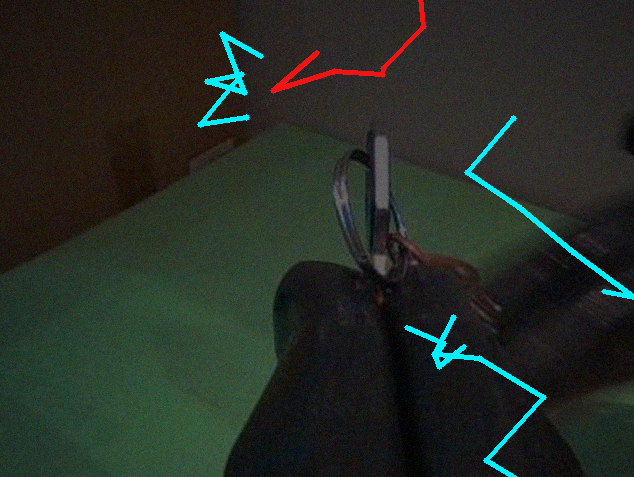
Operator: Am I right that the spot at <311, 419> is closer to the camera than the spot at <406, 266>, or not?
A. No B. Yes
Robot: B.
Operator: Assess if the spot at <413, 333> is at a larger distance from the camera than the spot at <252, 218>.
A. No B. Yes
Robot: A.
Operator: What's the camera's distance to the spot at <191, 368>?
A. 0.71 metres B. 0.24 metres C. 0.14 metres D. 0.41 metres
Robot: D.
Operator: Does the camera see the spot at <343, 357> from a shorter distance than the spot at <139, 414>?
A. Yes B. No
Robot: A.
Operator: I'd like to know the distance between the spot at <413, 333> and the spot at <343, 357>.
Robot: 0.01 metres
